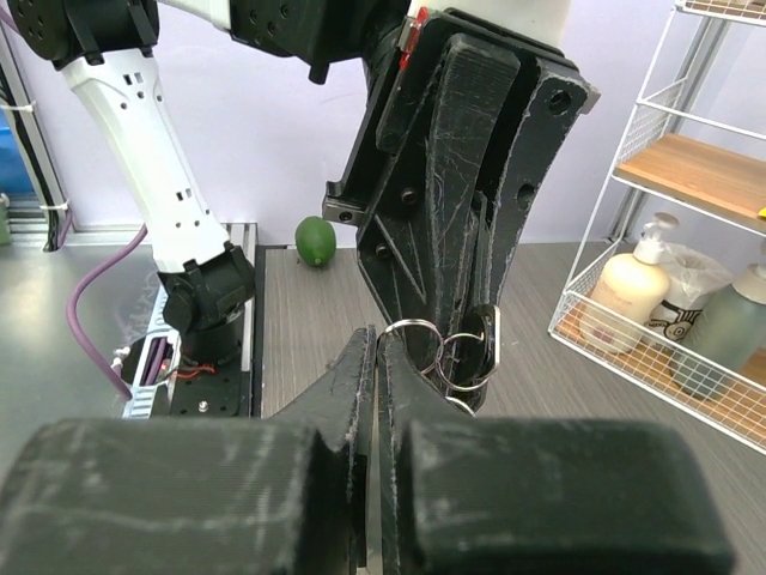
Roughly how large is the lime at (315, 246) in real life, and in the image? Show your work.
Actual span ≈ 7.9 cm
Endpoints: (315, 216), (315, 266)
Span in the image = 266 - 216 = 50 px
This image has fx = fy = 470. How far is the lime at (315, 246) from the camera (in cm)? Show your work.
Depth = focal length · actual span / span in the image = 470 · 7.9 / 50 = 74.3 cm
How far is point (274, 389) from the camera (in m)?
0.533
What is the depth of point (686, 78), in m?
0.745
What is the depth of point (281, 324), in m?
0.621
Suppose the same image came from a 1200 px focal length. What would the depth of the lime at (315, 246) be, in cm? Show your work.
Depth = focal length · actual span / span in the image = 1200 · 7.9 / 50 = 189.6 cm
